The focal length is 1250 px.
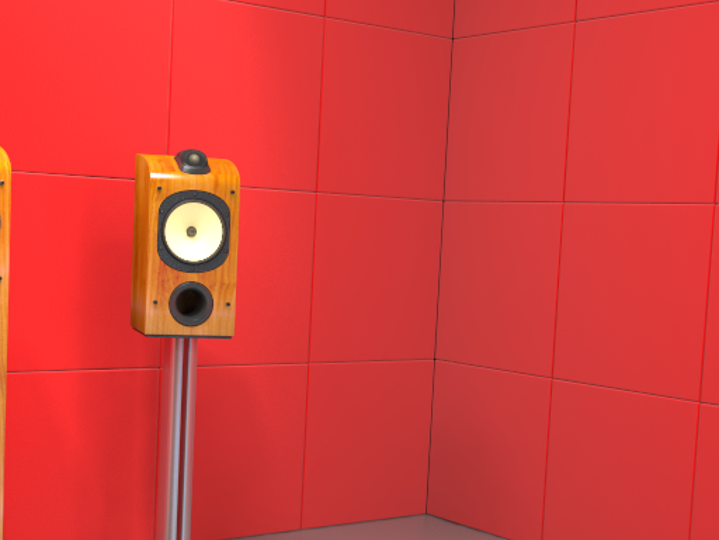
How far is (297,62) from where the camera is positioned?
3.57 metres

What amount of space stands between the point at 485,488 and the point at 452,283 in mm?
642

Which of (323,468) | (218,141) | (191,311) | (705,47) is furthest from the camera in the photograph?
(323,468)

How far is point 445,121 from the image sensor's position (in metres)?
3.94

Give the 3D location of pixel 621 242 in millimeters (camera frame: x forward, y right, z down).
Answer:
(3400, 702, -71)

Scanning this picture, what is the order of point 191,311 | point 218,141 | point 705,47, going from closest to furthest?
point 191,311 → point 705,47 → point 218,141

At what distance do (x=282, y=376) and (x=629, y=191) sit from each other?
1095 millimetres

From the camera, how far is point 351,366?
3.76 m

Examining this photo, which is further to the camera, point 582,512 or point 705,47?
point 582,512

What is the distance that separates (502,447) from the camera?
3725 mm

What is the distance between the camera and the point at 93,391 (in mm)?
3222

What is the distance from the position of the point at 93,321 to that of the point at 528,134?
137 cm

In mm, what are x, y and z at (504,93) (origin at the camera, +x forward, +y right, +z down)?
(3756, 428, -519)

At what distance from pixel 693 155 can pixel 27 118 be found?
1.68 metres

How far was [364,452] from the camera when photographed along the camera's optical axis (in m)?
3.81

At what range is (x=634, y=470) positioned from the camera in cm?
334

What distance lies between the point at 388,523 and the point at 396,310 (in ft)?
2.17

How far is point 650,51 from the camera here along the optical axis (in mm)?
3345

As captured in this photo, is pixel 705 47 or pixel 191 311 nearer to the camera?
pixel 191 311

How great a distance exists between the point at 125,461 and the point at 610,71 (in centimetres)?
168

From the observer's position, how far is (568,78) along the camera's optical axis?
3.57 m

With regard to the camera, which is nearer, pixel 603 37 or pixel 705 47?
pixel 705 47

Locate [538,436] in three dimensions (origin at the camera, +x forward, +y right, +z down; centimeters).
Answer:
(361, 52, 48)
